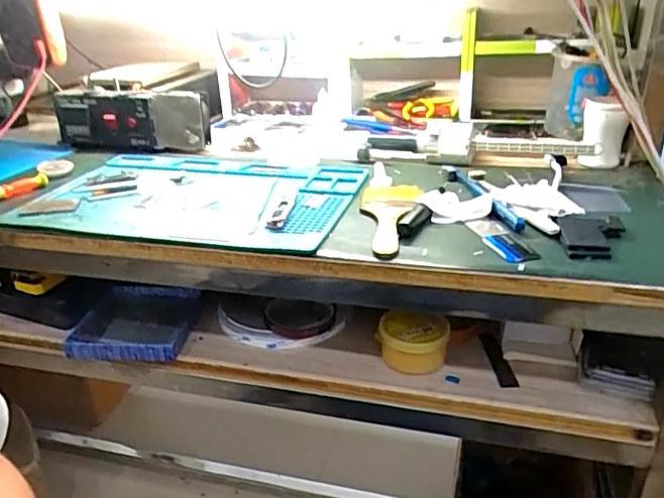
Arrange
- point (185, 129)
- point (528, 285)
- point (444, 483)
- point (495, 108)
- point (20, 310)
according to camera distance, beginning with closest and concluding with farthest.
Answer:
point (528, 285)
point (20, 310)
point (185, 129)
point (495, 108)
point (444, 483)

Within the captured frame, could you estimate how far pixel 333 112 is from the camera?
2.962ft

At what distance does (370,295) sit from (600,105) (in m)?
0.400

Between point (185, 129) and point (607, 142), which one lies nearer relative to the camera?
point (607, 142)

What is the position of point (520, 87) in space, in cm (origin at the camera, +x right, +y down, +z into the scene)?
(32.4, -27.8, 97.5)

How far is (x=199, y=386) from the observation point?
648mm

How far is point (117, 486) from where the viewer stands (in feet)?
4.071

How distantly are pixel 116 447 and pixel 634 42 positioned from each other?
1.271m

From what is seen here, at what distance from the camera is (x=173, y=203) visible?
2.180ft

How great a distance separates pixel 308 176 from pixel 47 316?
369 mm

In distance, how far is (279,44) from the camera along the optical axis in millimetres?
975

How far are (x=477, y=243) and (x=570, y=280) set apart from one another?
0.094m

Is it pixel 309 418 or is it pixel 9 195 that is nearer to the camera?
pixel 9 195

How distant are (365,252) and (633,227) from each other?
26.8cm

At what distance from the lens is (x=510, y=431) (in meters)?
0.571

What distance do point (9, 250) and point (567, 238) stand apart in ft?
1.931

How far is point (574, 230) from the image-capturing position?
21.44 inches

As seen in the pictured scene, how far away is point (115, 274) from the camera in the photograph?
611mm

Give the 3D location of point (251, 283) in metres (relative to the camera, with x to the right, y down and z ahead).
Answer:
(-0.080, 0.035, 0.569)

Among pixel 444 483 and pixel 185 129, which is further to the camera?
pixel 444 483

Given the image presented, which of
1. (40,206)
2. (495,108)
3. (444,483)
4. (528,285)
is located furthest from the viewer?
(444,483)

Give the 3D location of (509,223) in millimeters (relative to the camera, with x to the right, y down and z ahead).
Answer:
(177, -26, 567)

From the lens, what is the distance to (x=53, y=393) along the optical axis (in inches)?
50.75
